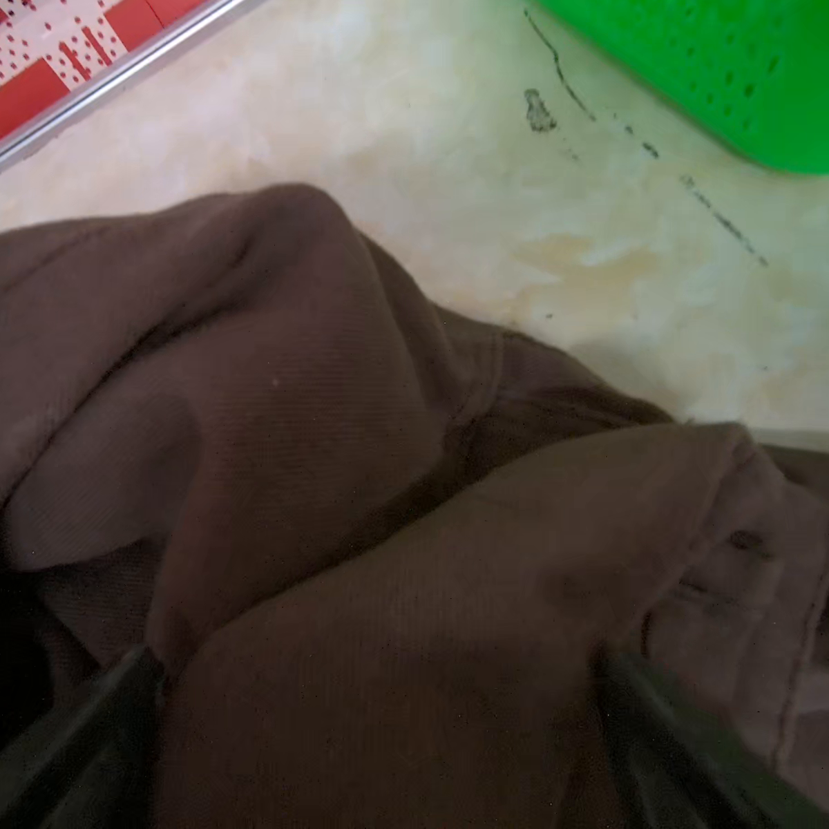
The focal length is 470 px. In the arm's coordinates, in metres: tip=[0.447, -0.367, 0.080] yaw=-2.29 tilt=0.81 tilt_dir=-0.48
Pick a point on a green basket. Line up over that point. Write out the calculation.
Green basket: at (823, 84)
Spot straight below the gripper: (421, 631)
Gap right in the image: about 0.125 m
Gap up in the image: about 0.139 m
Image right, in the arm's axes = (cos(yaw), sin(yaw)) = (cos(-2.29), sin(-2.29)) = (-0.659, -0.752)
Image up, in the arm's axes = (-sin(yaw), cos(yaw)) = (0.752, -0.659)
Move = gap right * image right + gap up * image up = 0.125 * (-0.659, -0.752) + 0.139 * (0.752, -0.659) = (0.022, -0.186) m
Target = tip + move = (0.447, -0.367) + (0.022, -0.186) = (0.469, -0.553) m
Length of the move = sqrt(0.022^2 + (-0.186)^2) = 0.187 m
Lined up before the move (within 0.02 m)? 0.187 >= 0.02, so no
